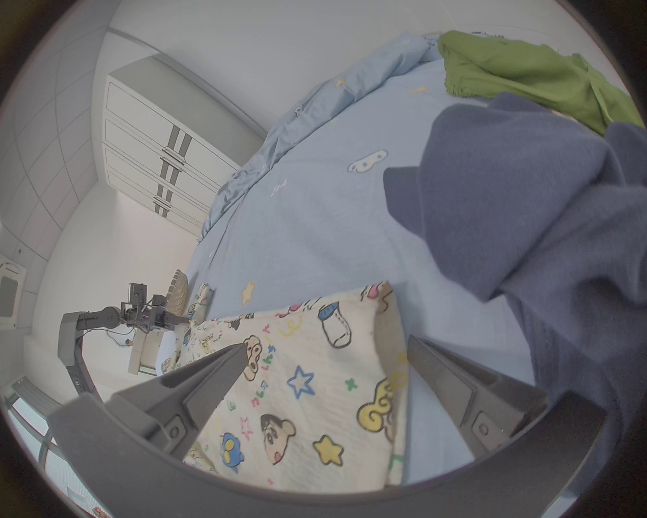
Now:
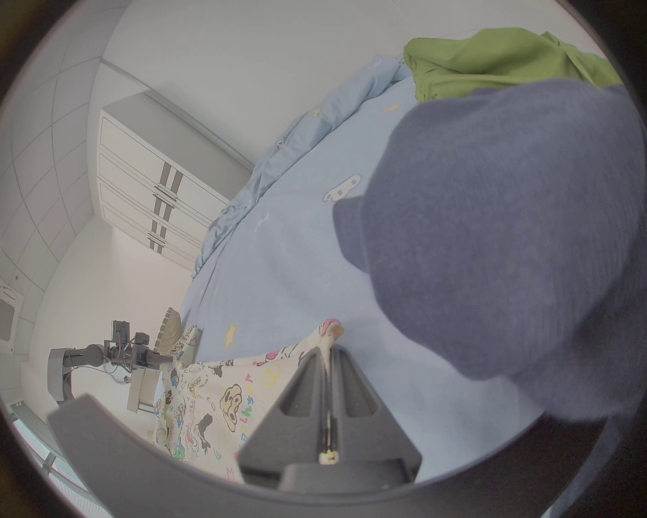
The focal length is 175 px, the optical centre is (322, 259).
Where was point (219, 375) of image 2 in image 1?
[236, 328]
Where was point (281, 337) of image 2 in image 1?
[306, 291]
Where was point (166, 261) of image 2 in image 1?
[171, 225]
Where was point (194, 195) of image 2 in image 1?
[203, 159]
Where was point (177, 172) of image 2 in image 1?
[186, 135]
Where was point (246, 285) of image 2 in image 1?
[265, 246]
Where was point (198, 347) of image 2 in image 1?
[210, 305]
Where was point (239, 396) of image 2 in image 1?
[258, 345]
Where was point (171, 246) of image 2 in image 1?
[176, 210]
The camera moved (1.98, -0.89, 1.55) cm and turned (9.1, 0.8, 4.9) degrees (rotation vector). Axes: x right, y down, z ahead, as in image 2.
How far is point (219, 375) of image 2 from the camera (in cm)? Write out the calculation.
Same point in image 1: (236, 328)
Lens distortion: too large to triangulate
Estimated depth ≈ 15.9 cm
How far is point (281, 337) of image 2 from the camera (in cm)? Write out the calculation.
Same point in image 1: (306, 291)
Lens distortion: small
With the camera's turn undone = (306, 291) rotated by (-9.1, -0.8, -4.9) degrees = (307, 322)
Parallax in x = 307 − 281 = 26 px
Pixels from centre = 307 − 322 = -15 px
Depth = (focal length × move right − pixels from centre × move ahead) / parallax = (175 × 1.98 − (-15) × 1.55) / 26 = (346.5 − (-23.25)) / 26 = 369.75 / 26 = 14.2 cm
